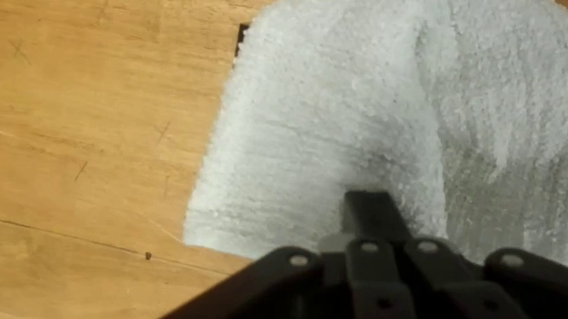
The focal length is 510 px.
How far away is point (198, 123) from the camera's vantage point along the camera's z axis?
0.335 metres

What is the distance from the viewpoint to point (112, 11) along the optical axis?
0.322 meters

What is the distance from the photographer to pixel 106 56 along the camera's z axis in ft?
1.084

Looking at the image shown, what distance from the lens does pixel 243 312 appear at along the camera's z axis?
10.2cm

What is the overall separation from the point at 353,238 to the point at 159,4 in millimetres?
237

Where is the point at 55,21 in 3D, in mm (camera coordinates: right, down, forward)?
(-148, -89, 329)

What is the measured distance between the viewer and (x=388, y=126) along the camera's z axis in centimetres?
16.2

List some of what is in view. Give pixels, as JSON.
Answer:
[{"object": "cloth", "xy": [317, 77]}]

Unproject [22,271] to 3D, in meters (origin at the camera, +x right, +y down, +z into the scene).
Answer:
(-0.198, 0.085, 0.385)

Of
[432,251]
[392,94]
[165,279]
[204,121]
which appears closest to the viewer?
[432,251]

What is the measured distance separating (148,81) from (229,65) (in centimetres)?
5.5

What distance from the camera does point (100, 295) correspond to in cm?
38.1

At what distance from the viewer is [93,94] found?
339 millimetres

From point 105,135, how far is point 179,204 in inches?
2.70

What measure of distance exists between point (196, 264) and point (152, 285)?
40 millimetres

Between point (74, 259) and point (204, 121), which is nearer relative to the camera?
point (204, 121)

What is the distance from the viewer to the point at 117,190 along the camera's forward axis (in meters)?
0.356

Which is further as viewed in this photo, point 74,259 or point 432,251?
point 74,259
